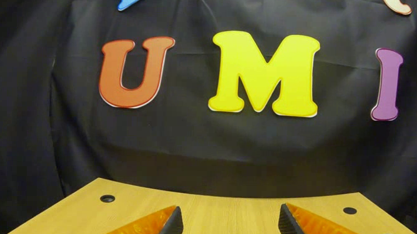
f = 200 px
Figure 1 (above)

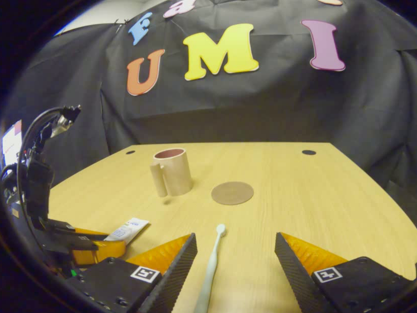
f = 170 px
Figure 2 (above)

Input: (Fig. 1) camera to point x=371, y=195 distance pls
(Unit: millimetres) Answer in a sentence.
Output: It's roughly 554 millimetres from the lens.
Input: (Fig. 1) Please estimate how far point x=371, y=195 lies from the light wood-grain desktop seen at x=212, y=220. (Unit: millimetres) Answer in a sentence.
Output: They're about 657 millimetres apart.
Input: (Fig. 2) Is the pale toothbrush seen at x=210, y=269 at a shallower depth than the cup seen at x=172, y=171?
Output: yes
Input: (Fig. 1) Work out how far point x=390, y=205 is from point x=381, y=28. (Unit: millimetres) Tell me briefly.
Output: Just about 882 millimetres.
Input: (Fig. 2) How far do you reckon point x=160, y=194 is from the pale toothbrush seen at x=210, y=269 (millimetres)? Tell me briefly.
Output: 203 millimetres or so.
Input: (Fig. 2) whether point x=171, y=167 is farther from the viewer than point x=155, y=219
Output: yes
